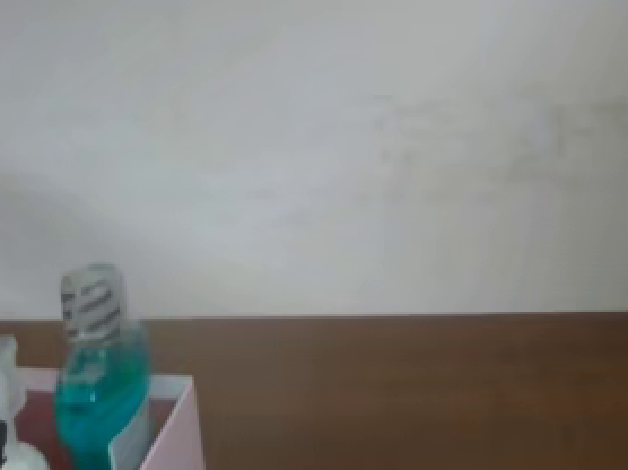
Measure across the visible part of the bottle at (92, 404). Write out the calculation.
Physical size: about 4.8 cm
Opposite edges: (57, 404), (147, 404)
Apparent size = 147 - 57 = 90 px
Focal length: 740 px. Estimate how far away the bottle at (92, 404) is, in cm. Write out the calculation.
Distance from the camera = focal length * physical size / apparent size = 740 * 4.8 / 90 = 39.5 cm
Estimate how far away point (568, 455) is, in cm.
48.2
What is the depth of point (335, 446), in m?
0.504
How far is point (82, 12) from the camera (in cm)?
63.3
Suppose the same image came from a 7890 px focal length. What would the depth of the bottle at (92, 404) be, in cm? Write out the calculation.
Distance from the camera = focal length * physical size / apparent size = 7890 * 4.8 / 90 = 420.8 cm
